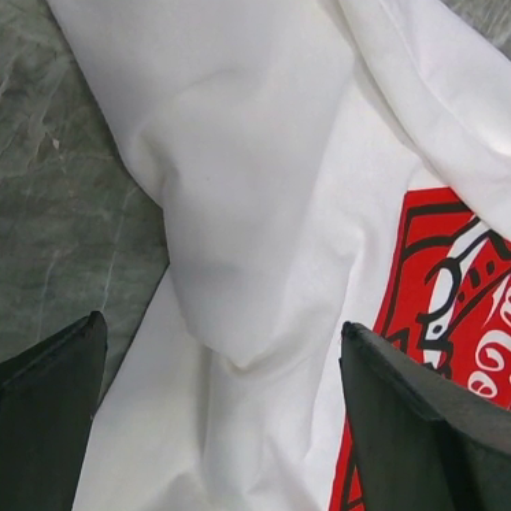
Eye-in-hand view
What side-to-side motion aligns the claw with the cloth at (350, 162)?
Answer:
Right by 53 mm
How far forward is the cloth, measured from the fingertips along where the gripper points?
Answer:
112 mm
